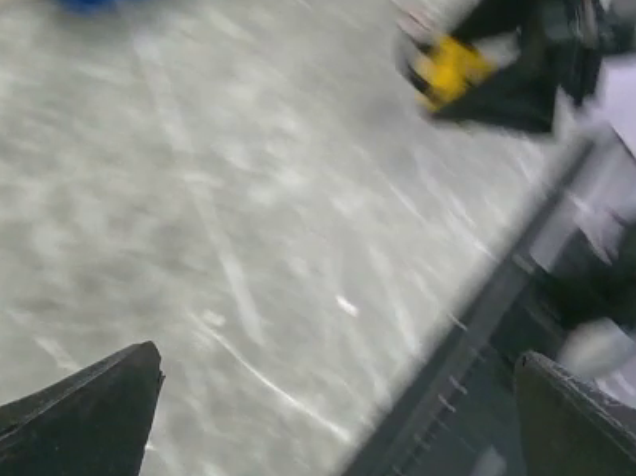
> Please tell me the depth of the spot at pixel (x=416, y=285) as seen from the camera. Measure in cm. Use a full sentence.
The camera is separated from the spot at pixel (x=416, y=285) by 50.9 cm.
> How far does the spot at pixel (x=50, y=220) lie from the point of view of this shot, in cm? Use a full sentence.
The distance between the lens and the spot at pixel (x=50, y=220) is 37.6 cm.
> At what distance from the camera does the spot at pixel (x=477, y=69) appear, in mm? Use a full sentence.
In this image, the depth of the spot at pixel (x=477, y=69) is roughly 390 mm.
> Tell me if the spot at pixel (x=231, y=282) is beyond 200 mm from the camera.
Yes.
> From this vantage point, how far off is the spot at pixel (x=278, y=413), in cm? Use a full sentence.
Measured from the camera, the spot at pixel (x=278, y=413) is 40.9 cm away.
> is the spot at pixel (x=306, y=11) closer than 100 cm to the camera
Yes.
